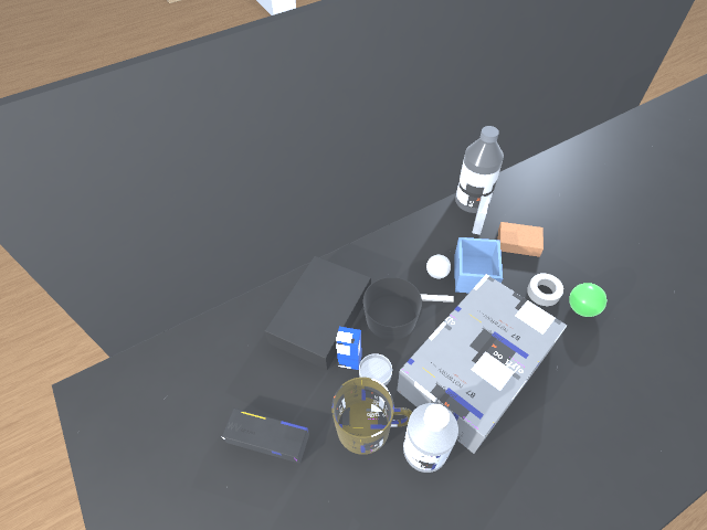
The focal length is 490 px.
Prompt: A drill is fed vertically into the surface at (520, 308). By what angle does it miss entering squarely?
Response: approximately 0°

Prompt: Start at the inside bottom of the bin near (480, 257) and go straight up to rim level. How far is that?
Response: approximately 0.047 metres

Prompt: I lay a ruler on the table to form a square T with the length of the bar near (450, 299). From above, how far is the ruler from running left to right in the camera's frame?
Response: approximately 84°

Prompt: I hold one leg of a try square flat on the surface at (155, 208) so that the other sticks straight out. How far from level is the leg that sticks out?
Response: approximately 0°

